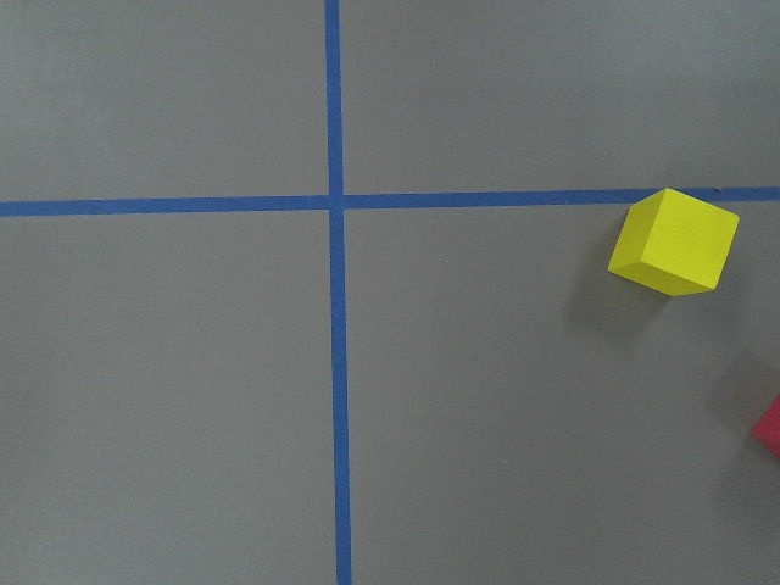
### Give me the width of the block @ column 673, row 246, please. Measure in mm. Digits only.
66

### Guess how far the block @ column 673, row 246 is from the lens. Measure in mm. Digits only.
342

